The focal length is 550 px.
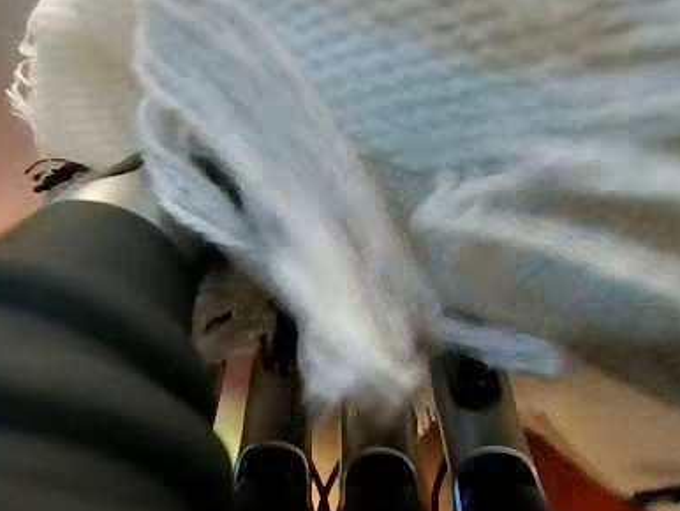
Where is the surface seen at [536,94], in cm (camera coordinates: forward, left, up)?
(7.9, -2.7, 2.3)

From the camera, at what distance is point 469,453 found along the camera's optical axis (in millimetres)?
95

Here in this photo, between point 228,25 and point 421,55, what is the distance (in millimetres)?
28

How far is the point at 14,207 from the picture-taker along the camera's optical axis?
38.99 inches

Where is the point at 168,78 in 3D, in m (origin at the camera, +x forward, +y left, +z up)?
(0.081, 0.026, 0.027)

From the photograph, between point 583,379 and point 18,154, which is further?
point 18,154

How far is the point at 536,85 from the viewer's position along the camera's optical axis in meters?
0.078

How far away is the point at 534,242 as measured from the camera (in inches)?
3.25

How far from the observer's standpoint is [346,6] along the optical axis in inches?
3.05

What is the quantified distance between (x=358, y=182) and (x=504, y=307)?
0.033 metres

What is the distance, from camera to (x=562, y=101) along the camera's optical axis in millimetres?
78

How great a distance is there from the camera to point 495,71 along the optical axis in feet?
0.257

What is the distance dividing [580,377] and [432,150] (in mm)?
52

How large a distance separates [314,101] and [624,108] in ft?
0.138

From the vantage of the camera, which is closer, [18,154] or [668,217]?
[668,217]

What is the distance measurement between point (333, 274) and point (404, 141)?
0.075ft

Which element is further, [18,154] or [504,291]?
[18,154]

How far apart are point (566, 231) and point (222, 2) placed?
0.060 meters

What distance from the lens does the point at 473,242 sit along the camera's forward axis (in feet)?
0.276

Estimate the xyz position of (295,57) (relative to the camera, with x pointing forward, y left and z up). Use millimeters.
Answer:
(80, 7, 29)

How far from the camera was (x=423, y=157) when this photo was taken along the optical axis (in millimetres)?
84
